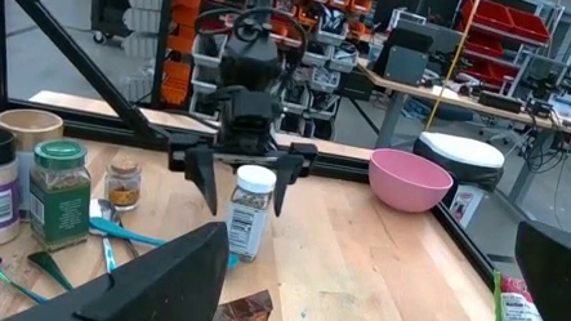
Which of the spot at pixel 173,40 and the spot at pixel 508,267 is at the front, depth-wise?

spot at pixel 508,267

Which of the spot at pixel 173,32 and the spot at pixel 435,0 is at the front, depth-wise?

spot at pixel 173,32

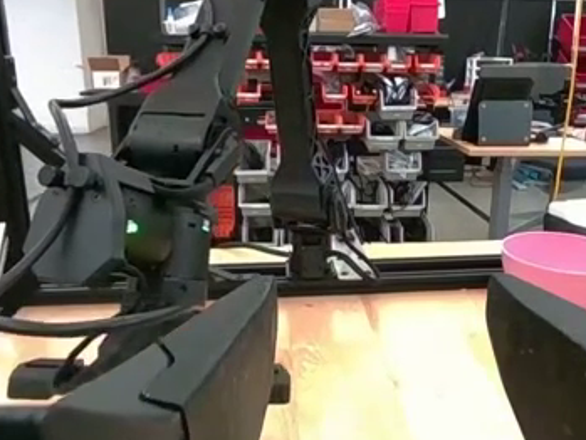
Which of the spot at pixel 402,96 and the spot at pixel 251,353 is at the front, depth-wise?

spot at pixel 251,353

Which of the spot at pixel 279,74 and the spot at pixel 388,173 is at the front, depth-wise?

spot at pixel 279,74

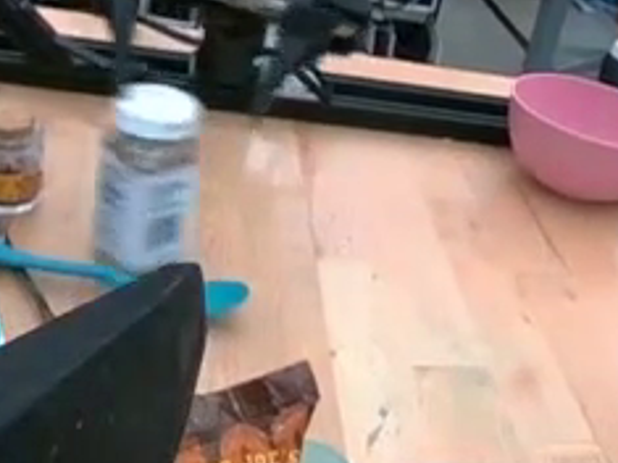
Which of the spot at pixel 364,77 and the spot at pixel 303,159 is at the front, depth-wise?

spot at pixel 303,159

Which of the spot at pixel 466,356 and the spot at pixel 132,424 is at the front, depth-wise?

spot at pixel 132,424

